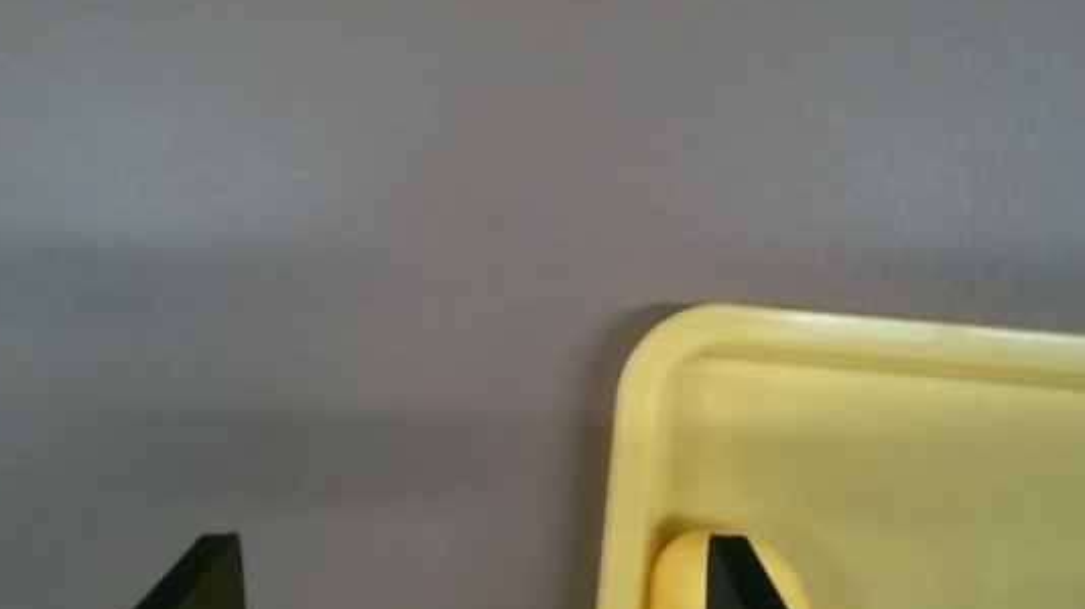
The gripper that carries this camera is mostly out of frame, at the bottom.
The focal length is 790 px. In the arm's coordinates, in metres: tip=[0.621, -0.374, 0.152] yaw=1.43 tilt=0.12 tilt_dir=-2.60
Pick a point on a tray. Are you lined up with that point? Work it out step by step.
Tray: pixel (951, 492)
Spot straight below the gripper: (532, 446)
Gap right in the image ≈ 0.164 m
Gap up in the image ≈ -0.020 m
Image right, in the arm's axes = (cos(yaw), sin(yaw)) = (cos(1.43), sin(1.43)) = (0.140, 0.990)
Image up, in the arm's axes = (-sin(yaw), cos(yaw)) = (-0.990, 0.140)
Move = gap right × image right + gap up × image up = 0.164 × (0.140, 0.990) + (-0.020) × (-0.990, 0.140) = (0.043, 0.160) m
New position = tip + move = (0.621, -0.374) + (0.043, 0.160) = (0.664, -0.214) m
Length of the move = √(0.043² + 0.160²) = 0.166 m
Lined up (within 0.02 m)? 0.166 ≥ 0.02, so no
